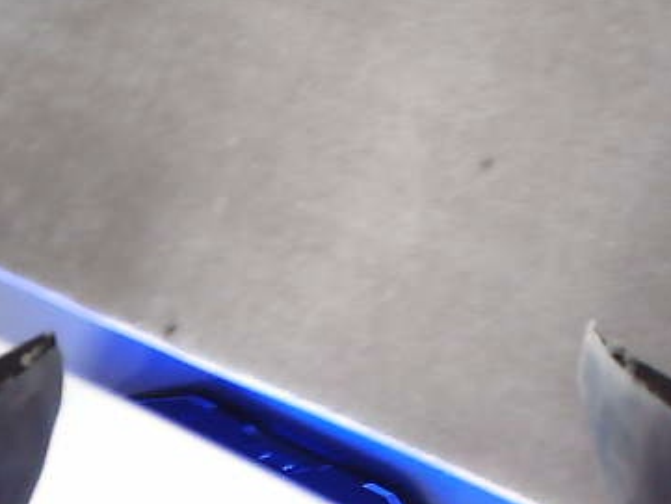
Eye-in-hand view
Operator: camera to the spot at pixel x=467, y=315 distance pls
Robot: about 14.4 inches
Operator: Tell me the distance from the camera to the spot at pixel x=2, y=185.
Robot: about 16.6 inches
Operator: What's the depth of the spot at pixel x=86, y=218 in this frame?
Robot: about 16.1 inches
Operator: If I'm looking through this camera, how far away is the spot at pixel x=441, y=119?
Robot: about 15.4 inches
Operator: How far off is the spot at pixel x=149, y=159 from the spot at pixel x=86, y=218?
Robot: about 1.7 inches
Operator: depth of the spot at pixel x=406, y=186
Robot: about 15.2 inches
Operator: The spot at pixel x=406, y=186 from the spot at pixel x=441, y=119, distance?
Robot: about 1.4 inches
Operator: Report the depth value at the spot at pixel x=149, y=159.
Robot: about 16.2 inches
